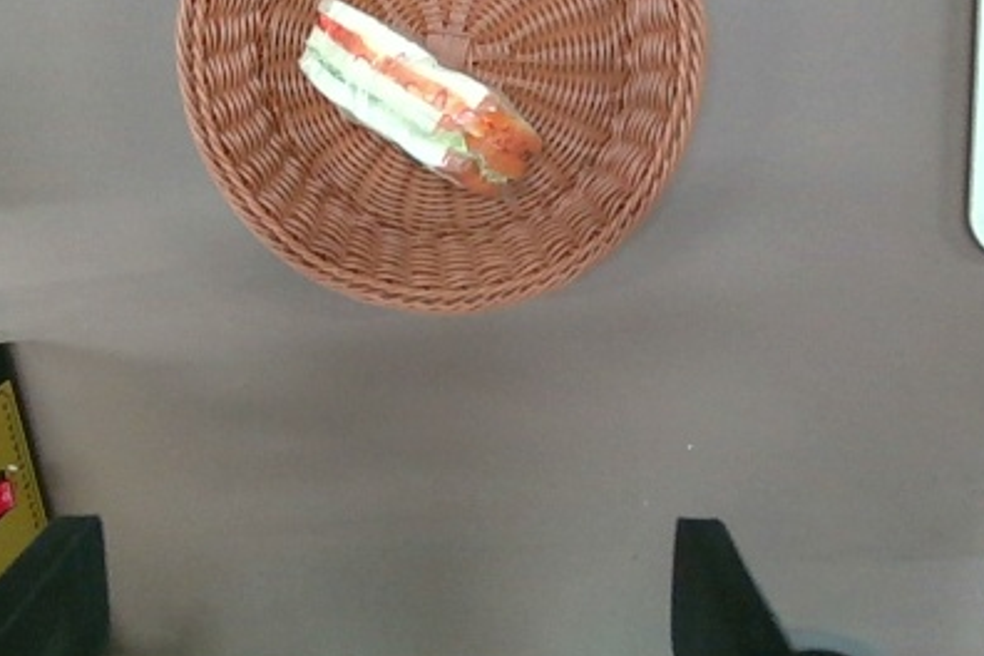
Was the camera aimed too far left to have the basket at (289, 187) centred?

no

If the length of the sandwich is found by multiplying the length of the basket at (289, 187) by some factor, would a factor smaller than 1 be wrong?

no

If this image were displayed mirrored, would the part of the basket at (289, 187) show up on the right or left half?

right

